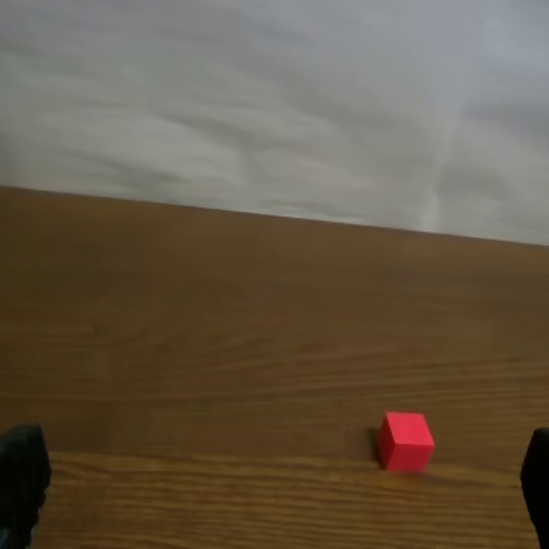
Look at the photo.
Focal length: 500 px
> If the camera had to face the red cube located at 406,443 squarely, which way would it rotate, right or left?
right
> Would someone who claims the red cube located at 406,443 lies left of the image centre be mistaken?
yes
